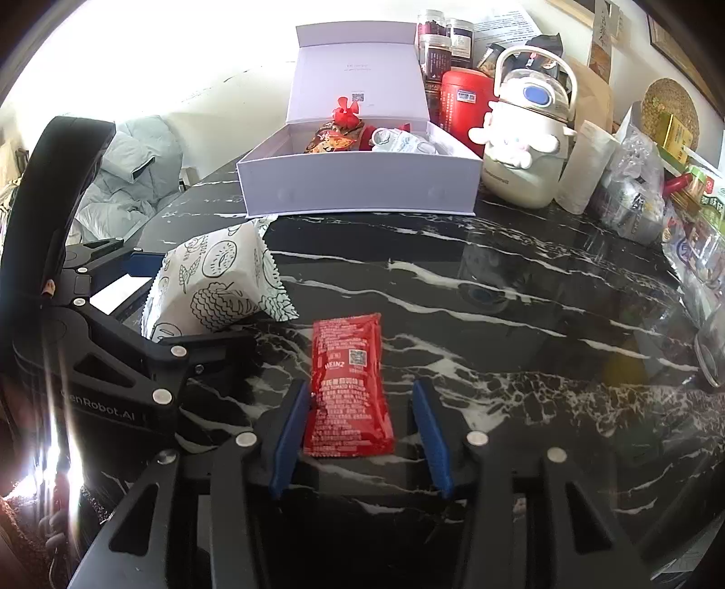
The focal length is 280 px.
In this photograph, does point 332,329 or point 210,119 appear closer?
point 332,329

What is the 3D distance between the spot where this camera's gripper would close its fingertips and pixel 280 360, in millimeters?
47

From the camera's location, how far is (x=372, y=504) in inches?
3.74

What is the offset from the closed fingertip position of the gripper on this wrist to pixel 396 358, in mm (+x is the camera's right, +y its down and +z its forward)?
(18, -13, 14)

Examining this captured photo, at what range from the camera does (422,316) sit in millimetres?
162

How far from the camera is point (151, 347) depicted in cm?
8.8

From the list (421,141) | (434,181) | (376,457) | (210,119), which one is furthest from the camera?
(210,119)

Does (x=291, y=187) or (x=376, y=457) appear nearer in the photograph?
(x=376, y=457)

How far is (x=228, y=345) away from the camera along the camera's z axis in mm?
125

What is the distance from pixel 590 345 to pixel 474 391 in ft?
0.338

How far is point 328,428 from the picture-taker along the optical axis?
113mm

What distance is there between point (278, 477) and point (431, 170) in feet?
0.796

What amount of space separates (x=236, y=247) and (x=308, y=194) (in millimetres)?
130

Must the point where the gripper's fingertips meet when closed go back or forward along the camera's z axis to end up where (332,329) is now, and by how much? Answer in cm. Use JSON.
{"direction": "forward", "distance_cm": 2.0}

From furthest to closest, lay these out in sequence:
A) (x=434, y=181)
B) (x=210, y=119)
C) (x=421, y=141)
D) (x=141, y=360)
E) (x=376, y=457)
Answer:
(x=210, y=119)
(x=421, y=141)
(x=434, y=181)
(x=376, y=457)
(x=141, y=360)

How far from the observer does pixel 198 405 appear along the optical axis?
123 millimetres

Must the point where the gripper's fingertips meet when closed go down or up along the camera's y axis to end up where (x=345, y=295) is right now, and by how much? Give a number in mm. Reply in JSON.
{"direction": "up", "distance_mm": 48}

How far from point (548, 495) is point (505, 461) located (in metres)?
0.017

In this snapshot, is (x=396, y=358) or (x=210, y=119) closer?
(x=396, y=358)

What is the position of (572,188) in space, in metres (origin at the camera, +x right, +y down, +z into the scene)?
(0.280, -0.165, 0.260)

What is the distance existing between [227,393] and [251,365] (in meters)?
0.020

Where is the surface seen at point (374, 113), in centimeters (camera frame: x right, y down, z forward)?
(2.3, -30.8, 34.9)

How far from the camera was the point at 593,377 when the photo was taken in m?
0.126

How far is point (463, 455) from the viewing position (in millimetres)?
70

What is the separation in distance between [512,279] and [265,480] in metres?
0.199

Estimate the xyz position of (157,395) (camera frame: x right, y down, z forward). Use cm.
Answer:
(-6.9, 2.8, 7.3)

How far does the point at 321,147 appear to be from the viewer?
0.291 metres
